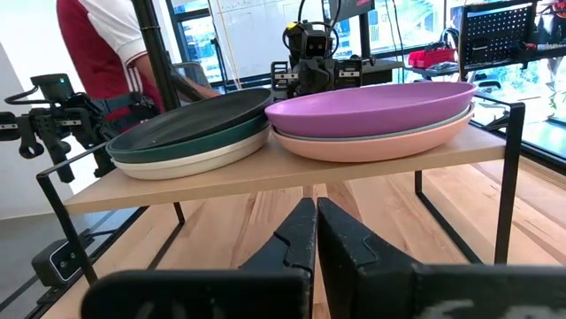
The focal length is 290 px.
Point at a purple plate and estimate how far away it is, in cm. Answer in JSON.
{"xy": [378, 114], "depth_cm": 21.2}
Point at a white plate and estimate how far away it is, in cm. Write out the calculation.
Location: (191, 165)
Endpoints: (126, 174), (265, 143)
Size in the image = √((265 − 126)² + (174 − 143)²) = 142 px
True size ≈ 14.7 cm
Distance from the camera = focal length × true size / size in the image = 290 × 14.7 / 142 = 30.0 cm
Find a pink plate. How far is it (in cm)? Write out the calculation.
Location: (390, 147)
Endpoints: (290, 150), (464, 128)
Size in the image = √((464 − 290)² + (150 − 128)²) = 175 px
True size ≈ 14.6 cm
Distance from the camera = focal length × true size / size in the image = 290 × 14.6 / 175 = 24.2 cm
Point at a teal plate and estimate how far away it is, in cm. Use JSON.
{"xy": [234, 134], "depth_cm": 28.5}
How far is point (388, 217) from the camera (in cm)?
42.0
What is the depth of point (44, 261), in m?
0.369
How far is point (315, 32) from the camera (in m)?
0.569
